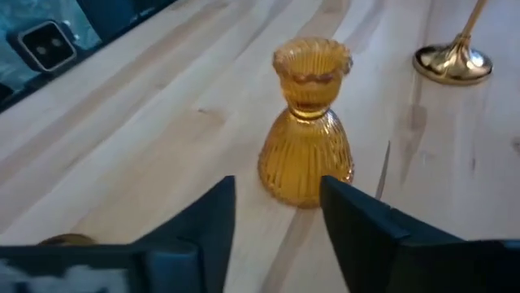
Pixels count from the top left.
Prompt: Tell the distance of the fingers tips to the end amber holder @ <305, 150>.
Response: approx 0.052 m

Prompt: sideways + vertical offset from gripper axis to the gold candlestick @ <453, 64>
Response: right 0.170 m, up 0.040 m

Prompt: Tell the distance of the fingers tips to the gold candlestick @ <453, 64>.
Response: approx 0.235 m

